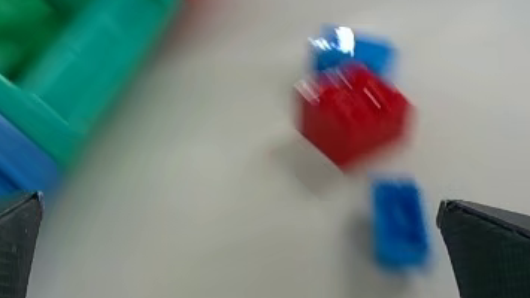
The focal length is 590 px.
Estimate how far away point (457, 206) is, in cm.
9.9
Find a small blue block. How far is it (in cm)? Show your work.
Pixel: (338, 46)
Edges: (310, 47), (395, 55)
Size in the image = √((395 - 310)² + (55 - 47)²) = 85 px
Physical size ≈ 3.5 cm
Depth = focal length · physical size / size in the image = 590 · 3.5 / 85 = 24.3 cm
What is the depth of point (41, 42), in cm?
25.3
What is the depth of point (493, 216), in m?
0.088
